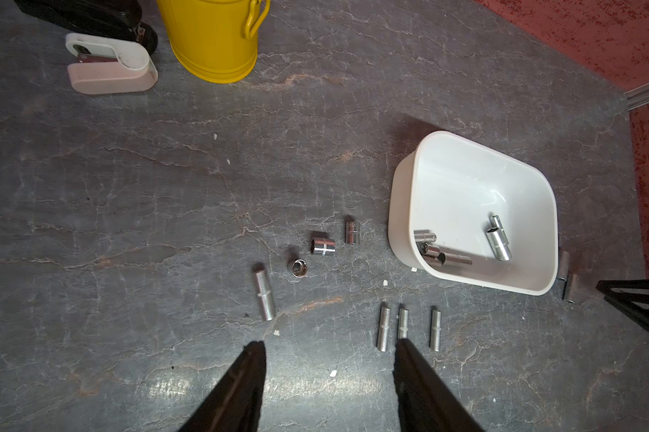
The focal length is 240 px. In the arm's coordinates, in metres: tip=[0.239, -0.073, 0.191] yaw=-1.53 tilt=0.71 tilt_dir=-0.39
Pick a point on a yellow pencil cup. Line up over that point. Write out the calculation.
Yellow pencil cup: at (210, 27)
Where the gripper would land: (273, 292)
Offset right in the picture ≈ -0.068 m
Offset up in the picture ≈ 0.217 m
Picture right, in the arm's axes = (cos(yaw), sin(yaw)) = (cos(-1.53), sin(-1.53)) = (0.041, -0.999)
Picture up, in the arm's axes = (-sin(yaw), cos(yaw)) = (0.999, 0.041)
Move = offset right × picture right + offset up × picture up = -0.068 × (0.041, -0.999) + 0.217 × (0.999, 0.041) = (0.214, 0.077) m
New position = tip + move = (0.239, -0.073) + (0.214, 0.077) = (0.453, 0.004) m
Length of the move = √(0.214² + 0.077²) = 0.227 m
Already lined up (within 0.02 m)? 0.227 ≥ 0.02, so no
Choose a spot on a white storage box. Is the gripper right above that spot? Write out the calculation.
White storage box: at (458, 182)
Where the gripper would land: (273, 292)
Offset right in the picture ≈ 0.275 m
Offset up in the picture ≈ 0.140 m
Picture right, in the arm's axes = (cos(yaw), sin(yaw)) = (cos(-1.53), sin(-1.53)) = (0.041, -0.999)
Picture up, in the arm's axes = (-sin(yaw), cos(yaw)) = (0.999, 0.041)
Move = offset right × picture right + offset up × picture up = 0.275 × (0.041, -0.999) + 0.140 × (0.999, 0.041) = (0.151, -0.269) m
New position = tip + move = (0.239, -0.073) + (0.151, -0.269) = (0.390, -0.342) m
Length of the move = √(0.151² + (-0.269)²) = 0.308 m
Lined up (within 0.02 m)? 0.308 ≥ 0.02, so no
